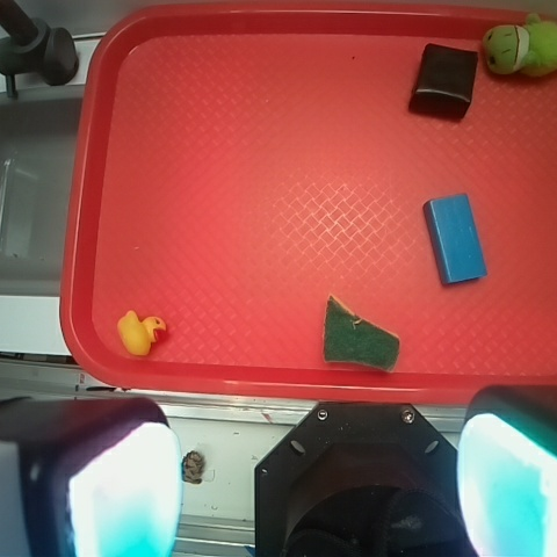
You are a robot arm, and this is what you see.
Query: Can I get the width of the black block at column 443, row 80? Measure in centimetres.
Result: Just about 4.4 cm.
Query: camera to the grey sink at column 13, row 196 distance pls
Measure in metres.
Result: The depth is 0.322 m.
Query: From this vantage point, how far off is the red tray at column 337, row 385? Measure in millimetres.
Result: The depth is 268 mm.
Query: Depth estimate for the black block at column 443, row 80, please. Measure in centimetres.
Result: It's 29.3 cm away.
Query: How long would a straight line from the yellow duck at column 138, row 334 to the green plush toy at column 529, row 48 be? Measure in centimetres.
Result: It comes to 37.4 cm.
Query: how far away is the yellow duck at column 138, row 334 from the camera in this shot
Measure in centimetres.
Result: That's 27.1 cm.
